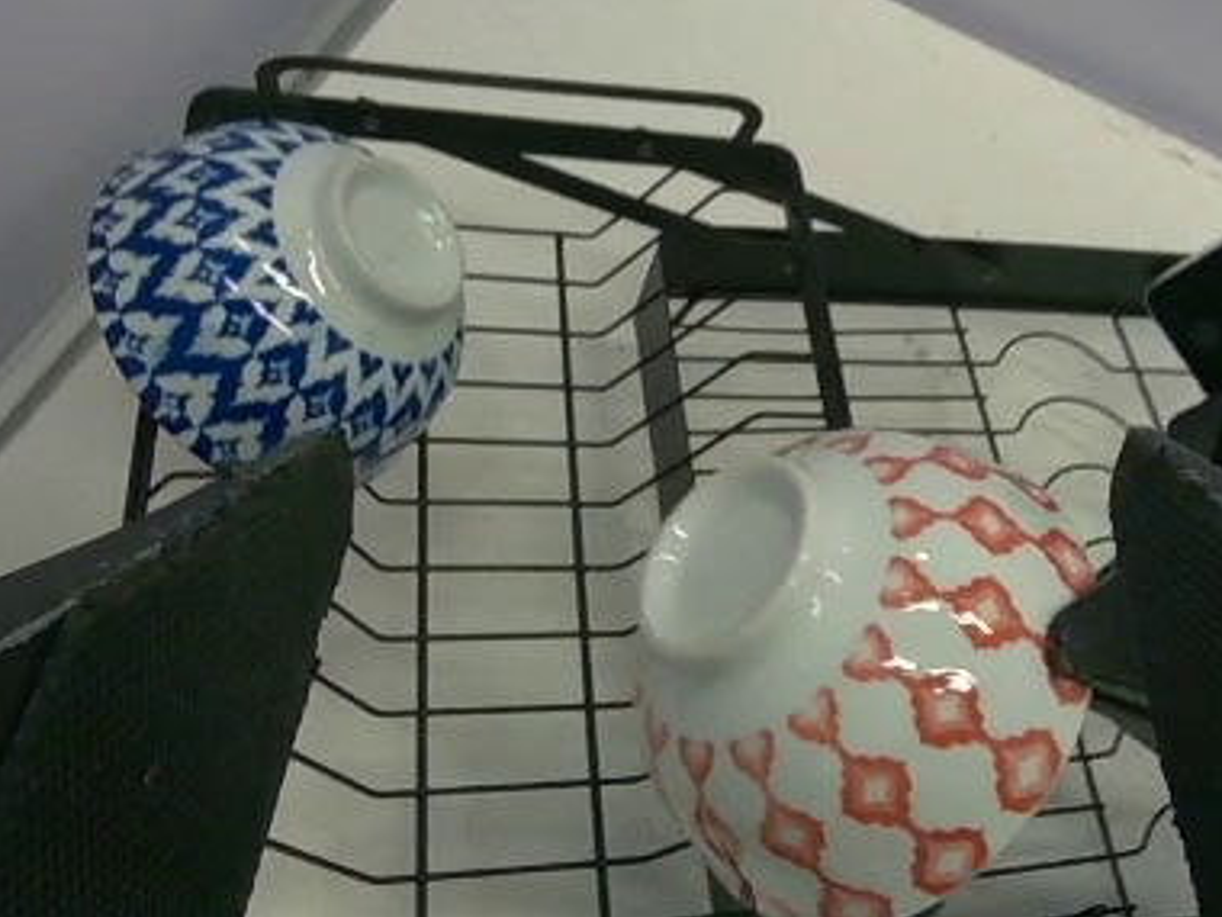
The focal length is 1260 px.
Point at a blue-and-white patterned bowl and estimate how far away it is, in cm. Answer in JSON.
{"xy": [274, 271], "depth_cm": 32.1}
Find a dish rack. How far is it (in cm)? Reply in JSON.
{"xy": [760, 294], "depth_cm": 55.3}
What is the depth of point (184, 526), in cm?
11.7
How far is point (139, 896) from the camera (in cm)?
10.5
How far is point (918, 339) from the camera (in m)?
0.573
